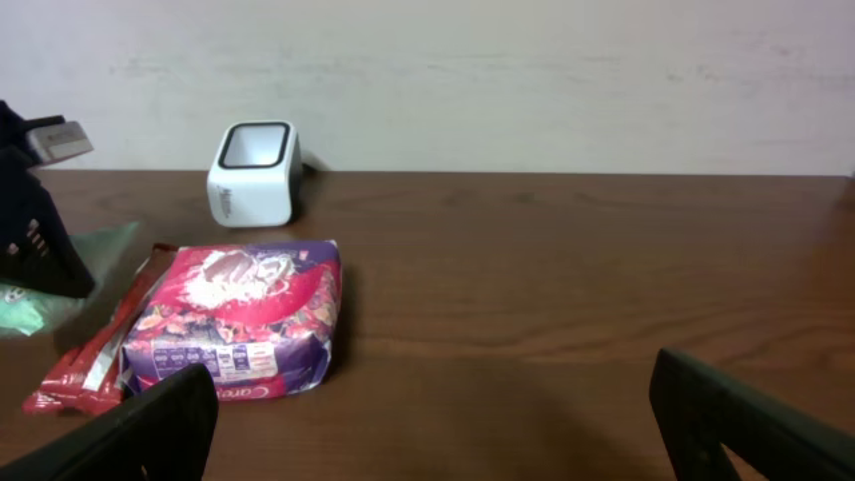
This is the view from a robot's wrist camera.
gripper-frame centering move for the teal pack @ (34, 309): 26.0 centimeters to the left; 9.0 centimeters down
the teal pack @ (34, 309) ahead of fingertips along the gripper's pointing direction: 16.6 centimeters
